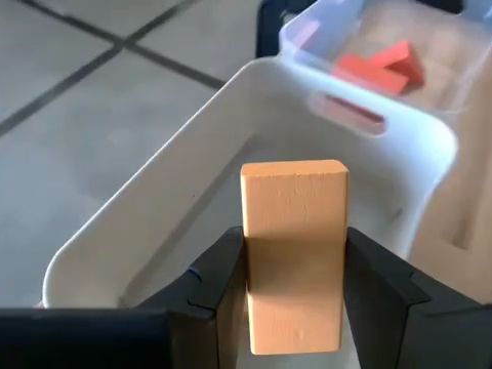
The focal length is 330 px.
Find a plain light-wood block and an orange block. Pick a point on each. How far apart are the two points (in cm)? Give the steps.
Plain light-wood block: at (295, 200), depth ≈ 9.1 cm
Orange block: at (377, 75), depth ≈ 29.5 cm
Offset in the image plane ≈ 14.0 cm
Depth offset = 29.5 − 9.1 = 20.4 cm
Total distance = √(offset in the image plane² + depth offset²) = √(14.0² + 20.4²) = 24.7 cm
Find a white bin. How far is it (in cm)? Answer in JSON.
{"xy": [174, 208], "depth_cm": 21.3}
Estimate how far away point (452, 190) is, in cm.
27.0
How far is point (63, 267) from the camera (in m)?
0.142
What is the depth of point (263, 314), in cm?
10.0
